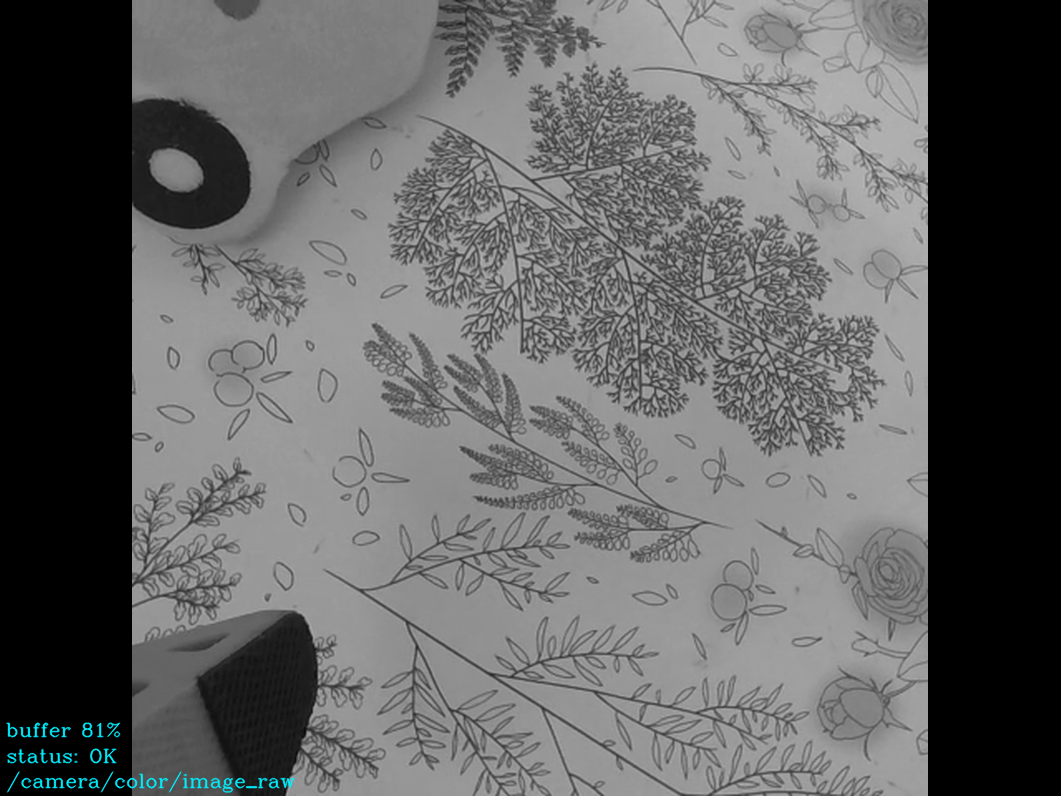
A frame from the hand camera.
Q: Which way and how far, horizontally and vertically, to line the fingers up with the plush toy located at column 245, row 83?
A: left 8.4 cm, then up 7.3 cm
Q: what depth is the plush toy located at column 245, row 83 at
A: roughly 14.3 cm
